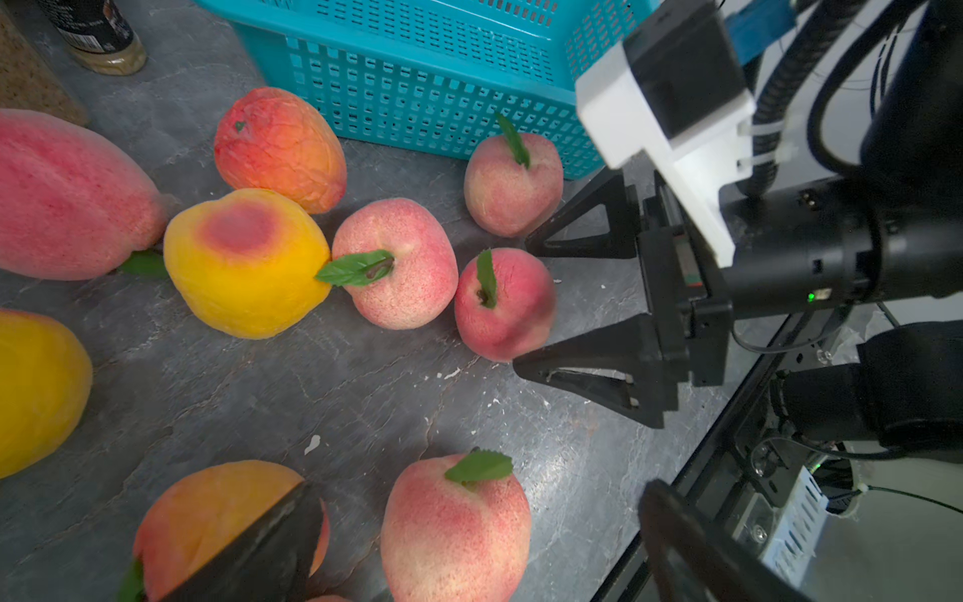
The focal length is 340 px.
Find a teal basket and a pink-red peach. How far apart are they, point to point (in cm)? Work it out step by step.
Teal basket: at (389, 84), depth ≈ 22.4 cm
Pink-red peach: at (513, 197), depth ≈ 24.6 cm
Gap in the image plane ≈ 10.6 cm
Depth gap = 24.6 - 22.4 = 2.2 cm
Distance = sqrt(gap in the image plane^2 + depth gap^2) = sqrt(10.6^2 + 2.2^2) = 10.8 cm
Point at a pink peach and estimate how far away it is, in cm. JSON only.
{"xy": [392, 224], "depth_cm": 19.5}
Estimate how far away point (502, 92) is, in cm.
23.1
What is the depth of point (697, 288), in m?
0.139
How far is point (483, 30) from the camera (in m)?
0.387
